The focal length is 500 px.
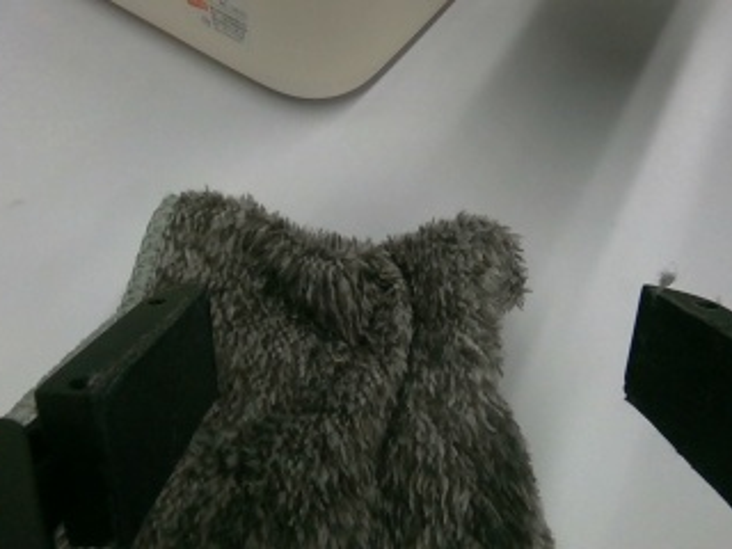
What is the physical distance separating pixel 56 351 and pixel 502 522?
0.447 ft

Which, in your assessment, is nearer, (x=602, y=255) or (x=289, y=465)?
(x=289, y=465)

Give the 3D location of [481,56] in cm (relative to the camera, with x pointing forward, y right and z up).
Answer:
(22.6, 5.3, 10.1)

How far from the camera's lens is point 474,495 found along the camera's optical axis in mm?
104

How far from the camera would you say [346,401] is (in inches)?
4.50

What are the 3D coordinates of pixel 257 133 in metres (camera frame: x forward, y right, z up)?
(0.196, -0.043, 0.055)

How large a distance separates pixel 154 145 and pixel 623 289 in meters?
0.18

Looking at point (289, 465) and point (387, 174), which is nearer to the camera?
point (289, 465)

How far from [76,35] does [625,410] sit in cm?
25.8

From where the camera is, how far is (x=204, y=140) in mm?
192

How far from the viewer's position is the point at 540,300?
0.569ft

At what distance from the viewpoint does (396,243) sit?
0.481 ft

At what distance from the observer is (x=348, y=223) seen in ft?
0.59

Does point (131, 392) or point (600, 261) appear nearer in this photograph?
point (131, 392)

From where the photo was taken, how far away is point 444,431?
0.11 metres

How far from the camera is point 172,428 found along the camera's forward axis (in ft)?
0.26

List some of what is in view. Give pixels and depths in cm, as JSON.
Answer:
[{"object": "grey fuzzy cloth", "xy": [351, 378], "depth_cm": 11.9}]

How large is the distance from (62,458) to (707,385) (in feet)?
0.30
